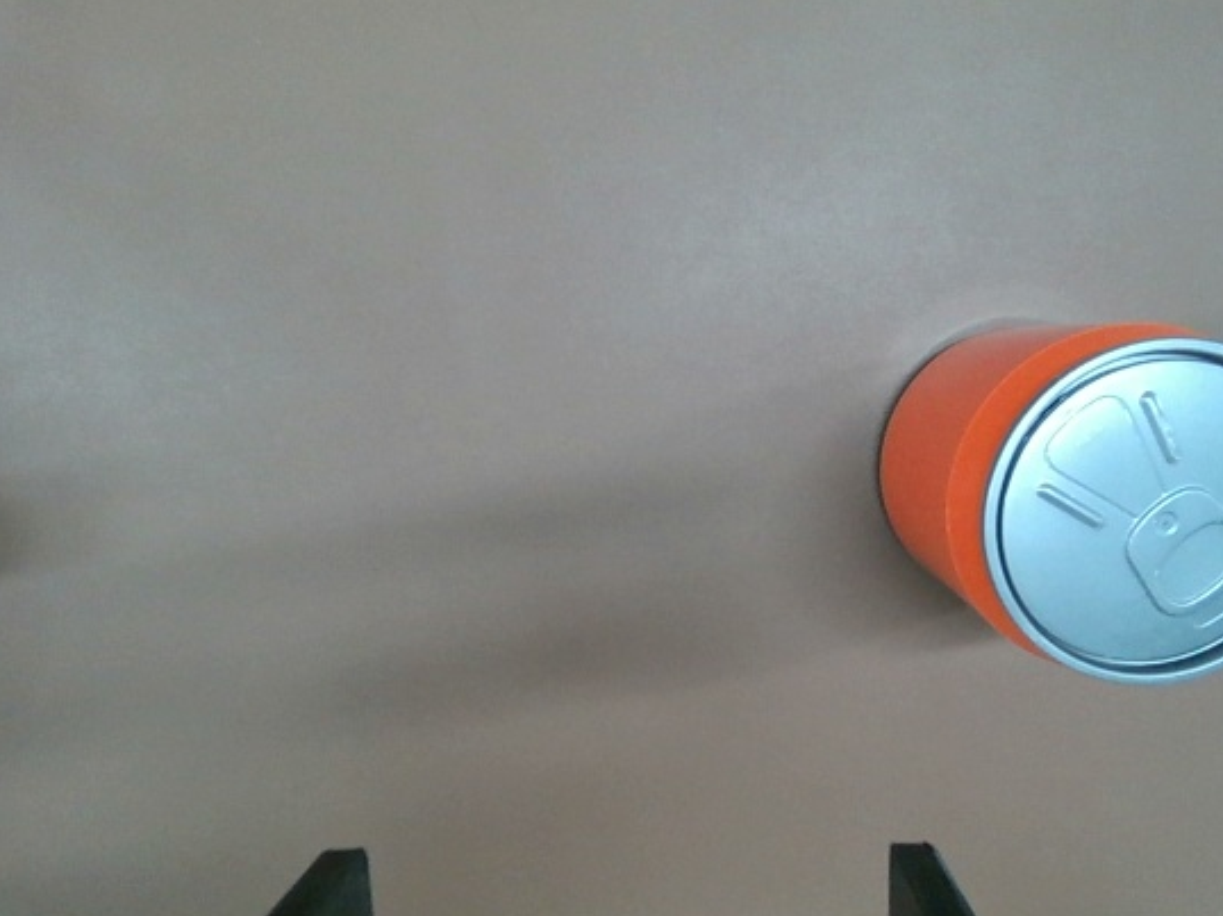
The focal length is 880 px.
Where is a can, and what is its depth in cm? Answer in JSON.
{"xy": [1121, 487], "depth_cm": 40.8}
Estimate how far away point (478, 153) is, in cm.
56.4
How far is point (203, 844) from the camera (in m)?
0.672
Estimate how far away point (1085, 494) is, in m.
0.409
